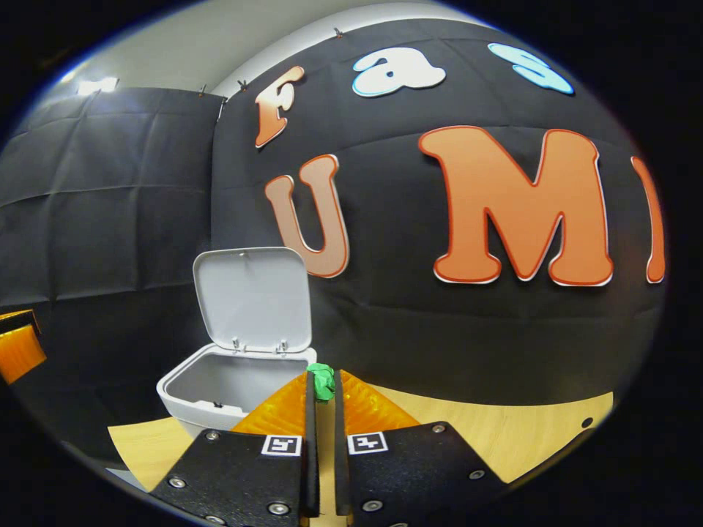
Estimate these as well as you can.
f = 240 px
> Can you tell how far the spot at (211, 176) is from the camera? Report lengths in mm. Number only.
782
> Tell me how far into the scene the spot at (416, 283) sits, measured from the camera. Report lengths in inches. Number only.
17.7
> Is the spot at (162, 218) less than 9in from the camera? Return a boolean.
False
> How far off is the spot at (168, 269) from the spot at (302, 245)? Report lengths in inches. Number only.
19.9
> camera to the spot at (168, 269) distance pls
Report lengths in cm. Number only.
61.7
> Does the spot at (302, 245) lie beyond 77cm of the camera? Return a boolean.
False
